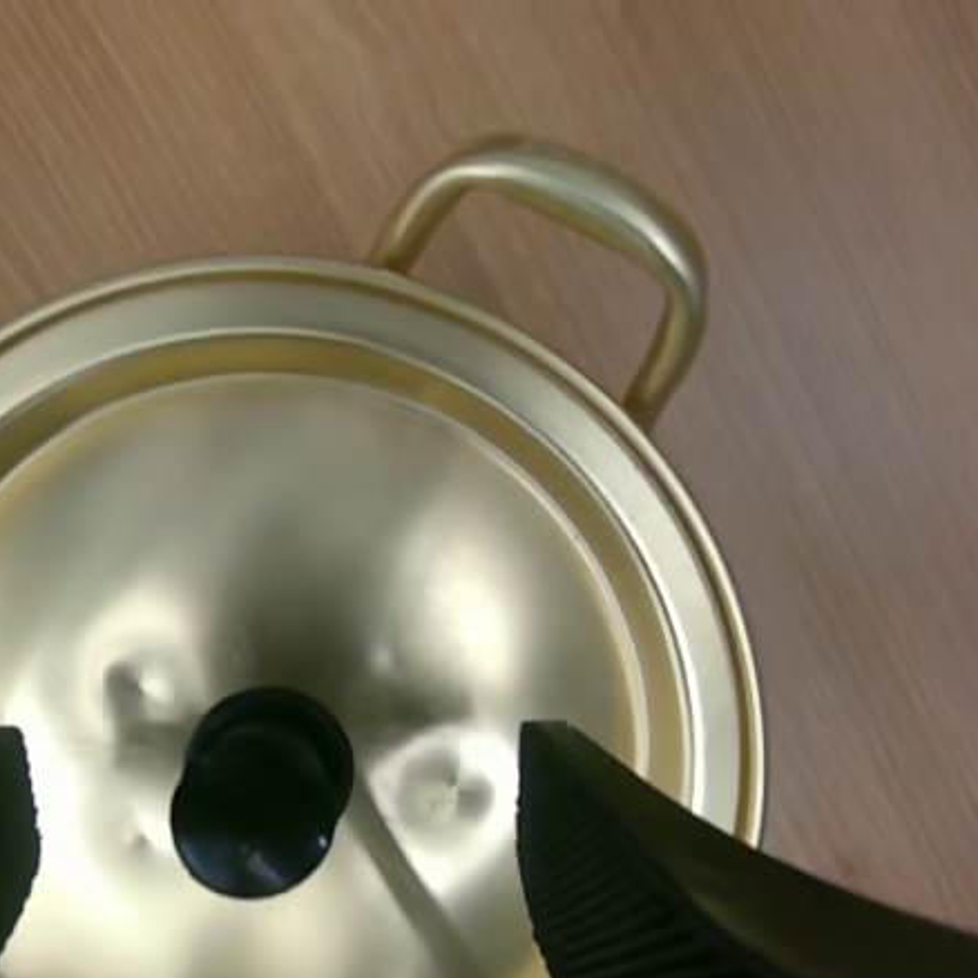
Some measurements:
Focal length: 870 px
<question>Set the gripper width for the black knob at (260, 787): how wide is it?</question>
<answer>0.025 metres or so.</answer>
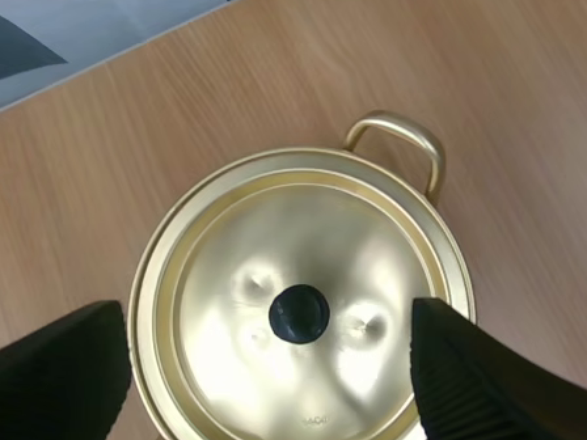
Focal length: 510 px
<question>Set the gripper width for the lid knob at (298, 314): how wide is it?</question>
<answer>0.029 metres or so.</answer>
